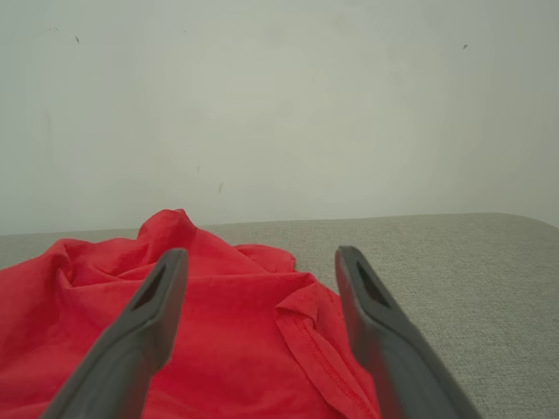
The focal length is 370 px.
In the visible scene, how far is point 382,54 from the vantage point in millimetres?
538

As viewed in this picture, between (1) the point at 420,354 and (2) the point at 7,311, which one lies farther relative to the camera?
(2) the point at 7,311

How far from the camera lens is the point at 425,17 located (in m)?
0.519

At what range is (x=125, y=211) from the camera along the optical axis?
63.1 cm

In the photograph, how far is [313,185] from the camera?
61.1 cm

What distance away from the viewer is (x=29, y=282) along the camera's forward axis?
25.1 cm

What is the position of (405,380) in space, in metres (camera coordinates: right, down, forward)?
(0.024, 0.033, 0.070)

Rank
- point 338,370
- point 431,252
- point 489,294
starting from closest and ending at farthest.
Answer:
point 338,370 < point 489,294 < point 431,252

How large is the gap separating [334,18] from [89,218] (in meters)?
0.506

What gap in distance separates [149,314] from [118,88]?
0.560 meters

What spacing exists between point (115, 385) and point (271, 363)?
0.589 feet

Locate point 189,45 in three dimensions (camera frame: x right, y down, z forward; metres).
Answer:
(-0.128, -0.236, 0.535)

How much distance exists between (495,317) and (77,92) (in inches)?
23.87

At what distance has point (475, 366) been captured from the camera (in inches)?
9.43

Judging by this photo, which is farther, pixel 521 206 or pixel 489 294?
pixel 521 206

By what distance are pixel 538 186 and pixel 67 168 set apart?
77.1cm

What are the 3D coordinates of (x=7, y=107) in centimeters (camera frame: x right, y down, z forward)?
(-42.6, -16.0, 56.8)

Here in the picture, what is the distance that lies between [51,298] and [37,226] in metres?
0.474

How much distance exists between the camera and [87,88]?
0.557 m

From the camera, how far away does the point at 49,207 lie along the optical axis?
24.76 inches

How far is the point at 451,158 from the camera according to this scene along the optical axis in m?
0.591

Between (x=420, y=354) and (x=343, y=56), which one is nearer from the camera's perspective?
(x=420, y=354)

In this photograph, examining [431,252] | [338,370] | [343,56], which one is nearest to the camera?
[338,370]
